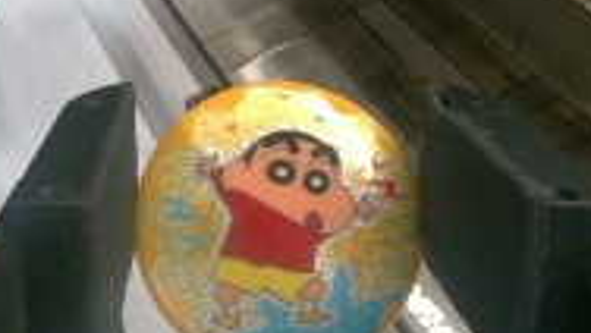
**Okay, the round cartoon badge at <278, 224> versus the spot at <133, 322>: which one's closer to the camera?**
round cartoon badge at <278, 224>

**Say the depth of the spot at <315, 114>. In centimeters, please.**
8.8

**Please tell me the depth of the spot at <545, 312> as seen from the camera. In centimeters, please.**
7.5

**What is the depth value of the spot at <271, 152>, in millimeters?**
86

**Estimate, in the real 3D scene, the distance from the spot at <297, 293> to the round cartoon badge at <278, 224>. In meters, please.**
0.008

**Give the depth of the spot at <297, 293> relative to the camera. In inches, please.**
3.3

